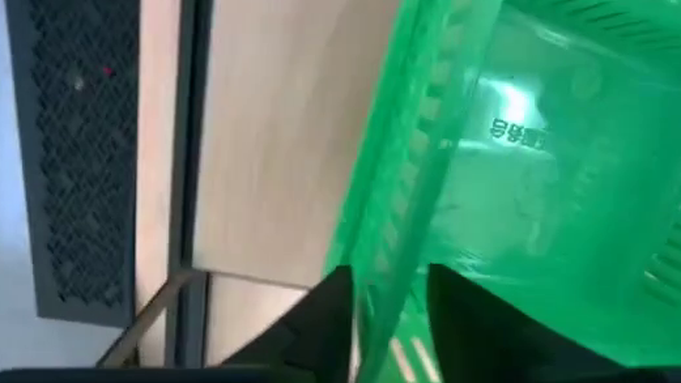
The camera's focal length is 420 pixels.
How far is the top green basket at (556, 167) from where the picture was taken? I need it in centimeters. 16.7
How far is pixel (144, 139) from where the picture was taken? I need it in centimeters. 22.4
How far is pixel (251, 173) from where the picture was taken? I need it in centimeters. 18.7
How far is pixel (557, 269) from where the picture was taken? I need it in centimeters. 17.8
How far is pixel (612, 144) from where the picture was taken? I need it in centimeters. 16.5
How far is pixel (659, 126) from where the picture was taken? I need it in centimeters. 16.4
